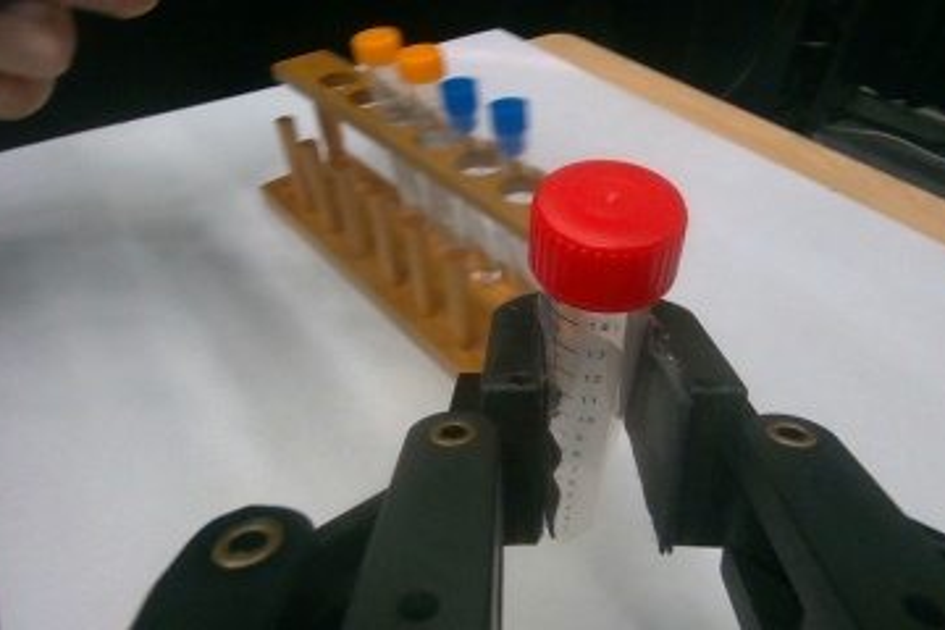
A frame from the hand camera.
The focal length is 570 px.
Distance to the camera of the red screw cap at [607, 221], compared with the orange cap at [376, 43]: closer.
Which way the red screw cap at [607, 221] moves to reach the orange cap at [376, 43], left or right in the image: left.
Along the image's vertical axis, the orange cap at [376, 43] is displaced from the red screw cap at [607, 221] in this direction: up.
